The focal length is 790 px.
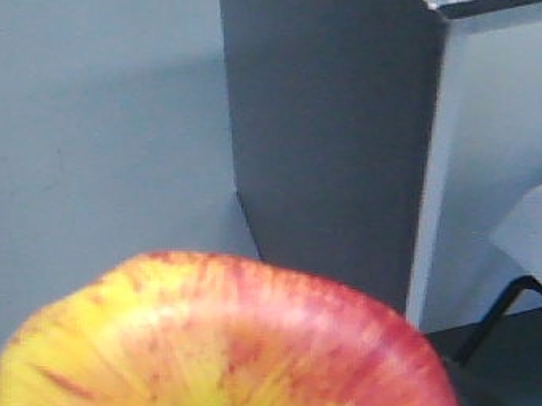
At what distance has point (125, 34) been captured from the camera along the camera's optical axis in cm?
217.3

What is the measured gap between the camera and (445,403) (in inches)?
3.86

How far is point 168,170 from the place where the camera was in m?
1.78

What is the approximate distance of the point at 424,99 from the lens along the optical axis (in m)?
0.66

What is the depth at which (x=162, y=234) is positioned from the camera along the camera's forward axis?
1644mm

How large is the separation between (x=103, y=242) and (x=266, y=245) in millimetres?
366

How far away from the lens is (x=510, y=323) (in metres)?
1.50

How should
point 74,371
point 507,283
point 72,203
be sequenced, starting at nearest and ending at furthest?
1. point 74,371
2. point 507,283
3. point 72,203

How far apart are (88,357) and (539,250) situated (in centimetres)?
85.7

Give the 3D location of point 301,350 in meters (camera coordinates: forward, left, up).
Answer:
(0.096, -0.004, -0.018)

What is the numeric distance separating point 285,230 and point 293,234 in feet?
0.16

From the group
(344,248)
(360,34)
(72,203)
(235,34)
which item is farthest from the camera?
(72,203)

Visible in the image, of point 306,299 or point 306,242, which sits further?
point 306,242

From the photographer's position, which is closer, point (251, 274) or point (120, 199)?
point (251, 274)

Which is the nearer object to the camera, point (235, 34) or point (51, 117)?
point (235, 34)

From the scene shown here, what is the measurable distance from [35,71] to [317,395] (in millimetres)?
2101

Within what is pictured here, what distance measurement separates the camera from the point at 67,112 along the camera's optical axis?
6.353ft

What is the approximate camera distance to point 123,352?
9.2 centimetres

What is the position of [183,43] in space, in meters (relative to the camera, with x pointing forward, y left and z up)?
(2.133, 0.239, 0.431)

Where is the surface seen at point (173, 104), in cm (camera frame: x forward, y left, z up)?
(194.9, 24.2, 24.4)

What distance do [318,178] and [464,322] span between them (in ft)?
1.38

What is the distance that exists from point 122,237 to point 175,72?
0.58m

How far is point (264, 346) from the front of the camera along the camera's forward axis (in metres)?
0.10
